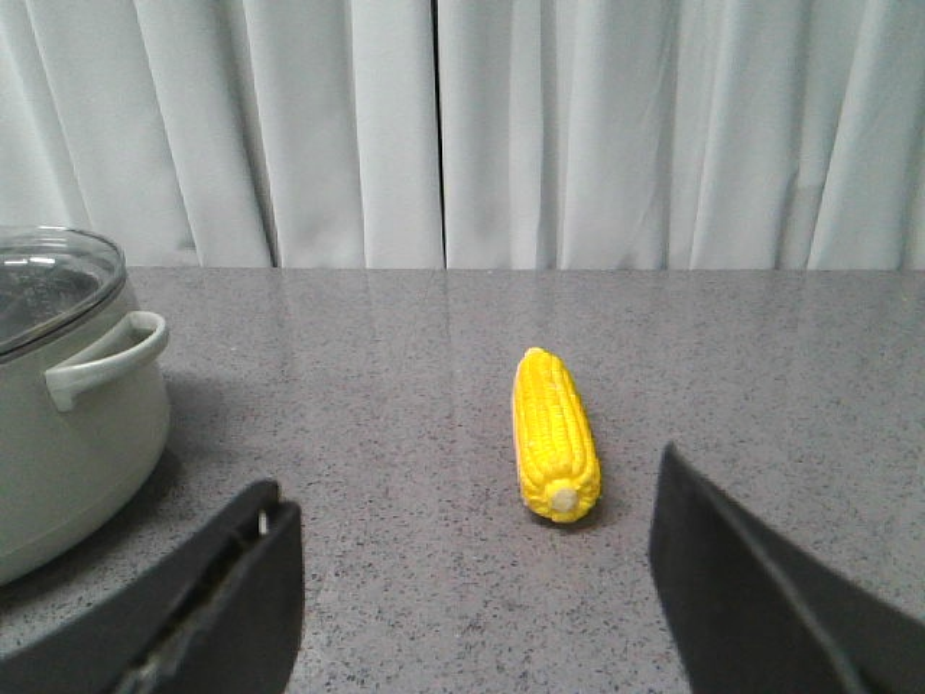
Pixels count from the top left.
Prompt: Along the approach axis only, how far from the fingertips to the corn located at (554,444), in centimetres? A rough figure will do. Just the number.
Response: 26

Prompt: sideways offset the pot located at (84,408) vs gripper
Answer in centimetres. A rough figure will do. Just the number. Count right as positive.
Response: -20

Prompt: how far till the fingertips are even with the pot located at (84,408)
Answer in centimetres. A rough figure will do. Just the number.
Response: 24

